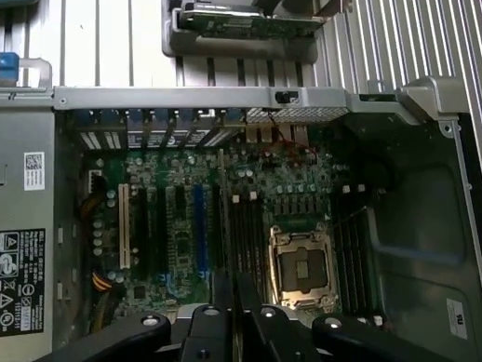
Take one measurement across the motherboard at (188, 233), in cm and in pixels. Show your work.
Actual size ~ 27.4 cm
Endpoints: (90, 236), (332, 230)
Size in the image = sqrt((332 - 90)**2 + (236 - 230)**2) = 242 px
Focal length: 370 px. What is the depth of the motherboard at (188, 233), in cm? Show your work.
Depth = focal length * actual size / size in the image = 370 * 27.4 / 242 = 41.9 cm
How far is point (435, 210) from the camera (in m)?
0.34
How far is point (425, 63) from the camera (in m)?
0.52
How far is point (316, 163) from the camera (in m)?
0.44
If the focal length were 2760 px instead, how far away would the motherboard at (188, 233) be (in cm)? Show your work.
Depth = focal length * actual size / size in the image = 2760 * 27.4 / 242 = 312.5 cm
